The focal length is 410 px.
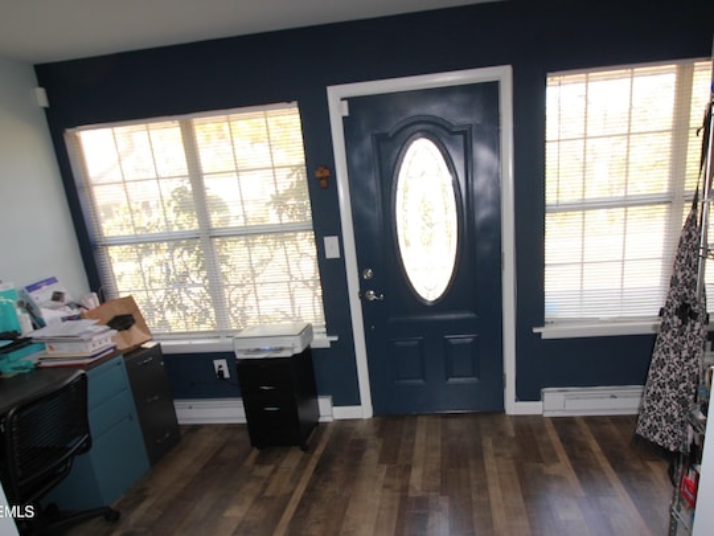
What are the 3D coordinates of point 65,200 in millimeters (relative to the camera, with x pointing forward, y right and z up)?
(2721, -2020, 467)

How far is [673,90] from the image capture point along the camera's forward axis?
234 cm

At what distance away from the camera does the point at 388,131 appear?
98.9 inches

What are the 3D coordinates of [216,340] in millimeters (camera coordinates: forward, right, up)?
(2862, -1007, -516)

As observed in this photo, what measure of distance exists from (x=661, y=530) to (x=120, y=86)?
144 inches

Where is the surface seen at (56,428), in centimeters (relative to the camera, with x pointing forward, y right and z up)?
(174, -133, -71)

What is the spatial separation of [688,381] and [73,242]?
147 inches

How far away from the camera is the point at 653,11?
7.35ft

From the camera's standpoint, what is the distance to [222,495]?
2.22 metres

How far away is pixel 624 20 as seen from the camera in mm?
2255

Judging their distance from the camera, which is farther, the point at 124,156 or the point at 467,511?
the point at 124,156

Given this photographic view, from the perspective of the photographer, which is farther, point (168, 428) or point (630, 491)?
point (168, 428)

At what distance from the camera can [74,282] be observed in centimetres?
273

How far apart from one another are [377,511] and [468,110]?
2.23 meters

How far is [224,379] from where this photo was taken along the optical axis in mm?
2893

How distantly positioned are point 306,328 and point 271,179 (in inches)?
38.7

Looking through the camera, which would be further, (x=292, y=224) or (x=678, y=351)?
(x=292, y=224)

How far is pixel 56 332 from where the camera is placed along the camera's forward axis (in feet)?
7.01

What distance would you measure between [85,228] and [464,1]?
9.10ft

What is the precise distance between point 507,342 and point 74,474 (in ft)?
8.44

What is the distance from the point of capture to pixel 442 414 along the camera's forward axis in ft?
9.35
